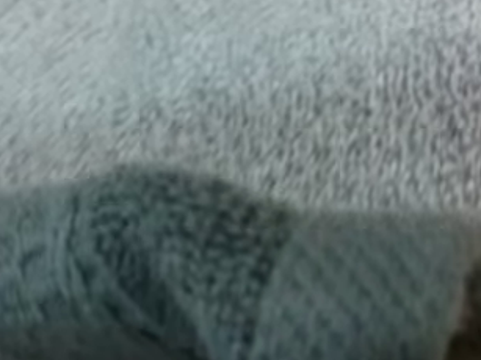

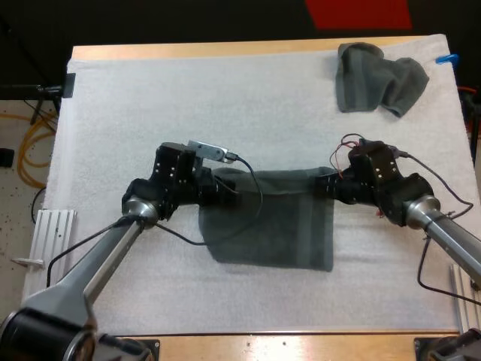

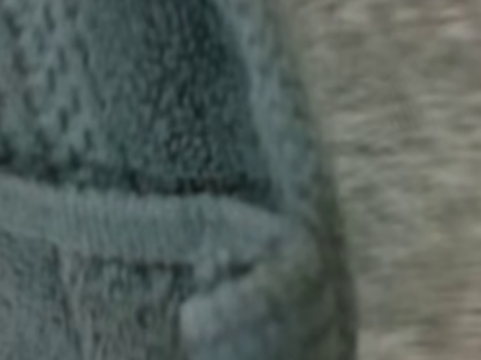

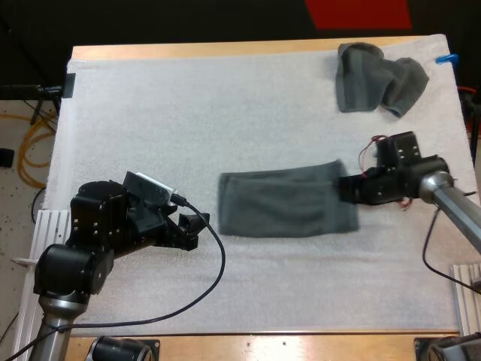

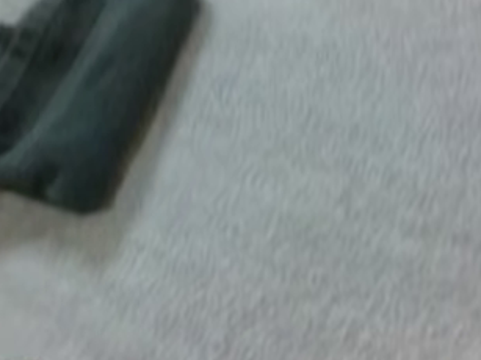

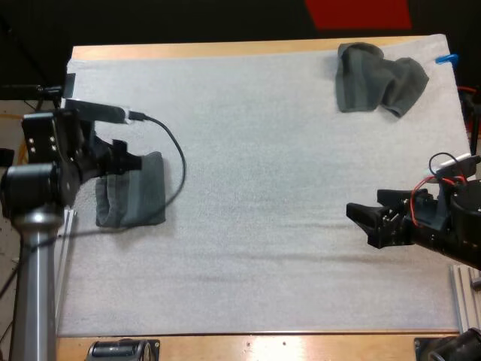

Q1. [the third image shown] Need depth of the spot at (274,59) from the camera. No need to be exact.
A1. Approximately 12 cm.

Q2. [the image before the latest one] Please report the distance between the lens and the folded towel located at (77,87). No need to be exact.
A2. It's roughly 60 cm from the lens.

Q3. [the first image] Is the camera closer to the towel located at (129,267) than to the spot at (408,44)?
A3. Yes

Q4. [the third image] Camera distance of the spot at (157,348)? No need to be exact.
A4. It's roughly 13 cm from the lens.

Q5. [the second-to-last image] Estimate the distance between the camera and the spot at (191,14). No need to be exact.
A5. That's 61 cm.

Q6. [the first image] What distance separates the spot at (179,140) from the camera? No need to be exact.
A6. The depth is 21 cm.

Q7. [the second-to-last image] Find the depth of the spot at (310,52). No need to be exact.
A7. That's 54 cm.

